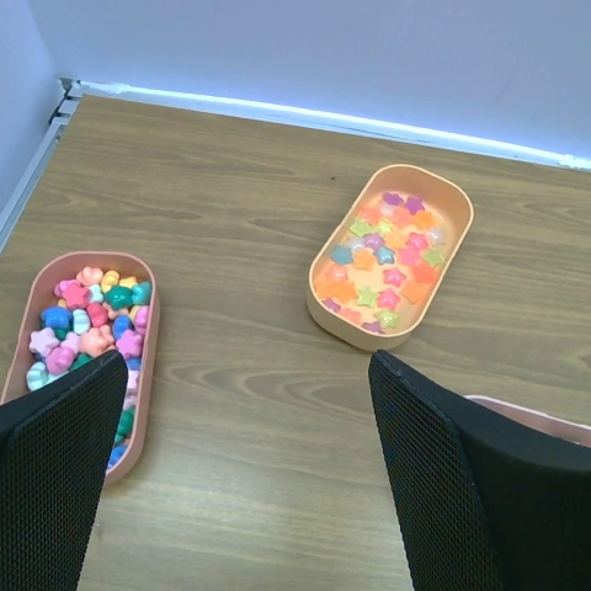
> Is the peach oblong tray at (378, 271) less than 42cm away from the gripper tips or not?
yes
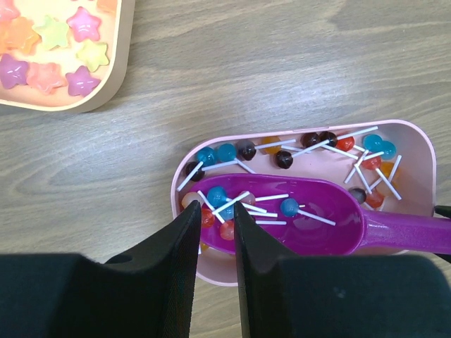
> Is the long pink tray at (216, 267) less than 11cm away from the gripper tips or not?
yes
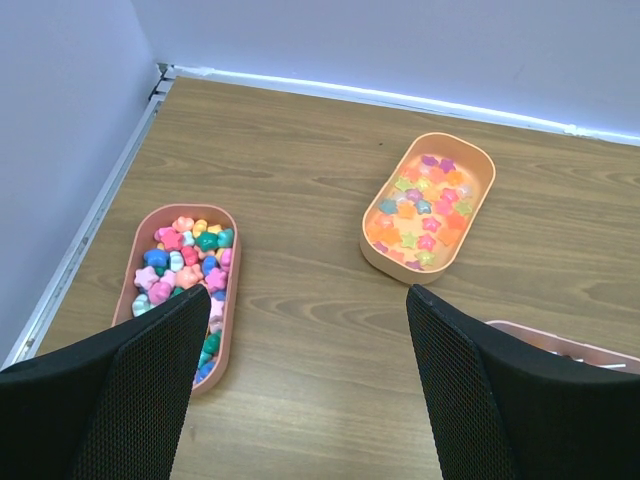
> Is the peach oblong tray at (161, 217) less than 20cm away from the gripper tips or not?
no
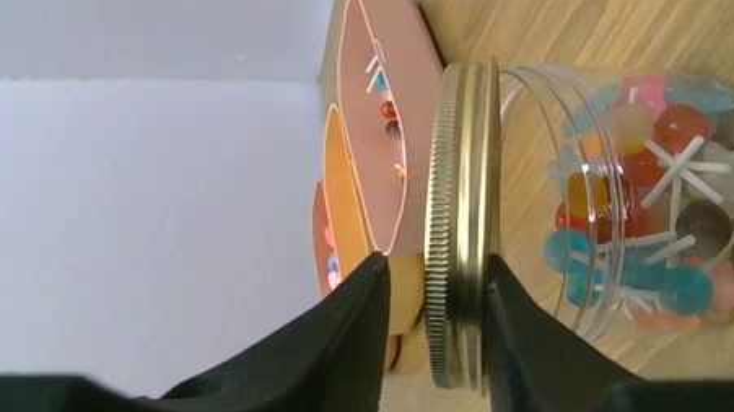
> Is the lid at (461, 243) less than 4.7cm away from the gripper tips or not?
yes
